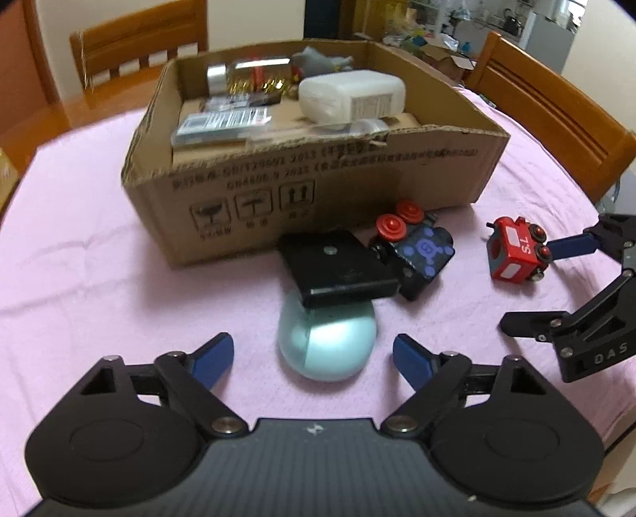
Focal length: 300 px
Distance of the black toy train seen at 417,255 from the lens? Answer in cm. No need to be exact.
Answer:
16 cm or so.
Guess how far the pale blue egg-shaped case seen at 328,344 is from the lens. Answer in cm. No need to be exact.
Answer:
I'd say 14 cm.
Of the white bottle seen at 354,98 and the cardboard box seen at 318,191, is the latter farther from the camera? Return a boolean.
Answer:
False
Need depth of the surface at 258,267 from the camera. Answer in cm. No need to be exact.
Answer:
18 cm.
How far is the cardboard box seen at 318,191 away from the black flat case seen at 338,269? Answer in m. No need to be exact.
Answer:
approx 0.05 m
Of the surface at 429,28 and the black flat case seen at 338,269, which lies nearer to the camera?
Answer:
Should be the black flat case seen at 338,269.
